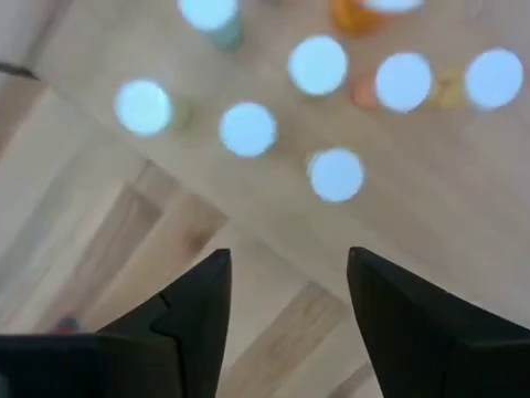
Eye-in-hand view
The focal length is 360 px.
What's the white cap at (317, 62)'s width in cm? 2.8
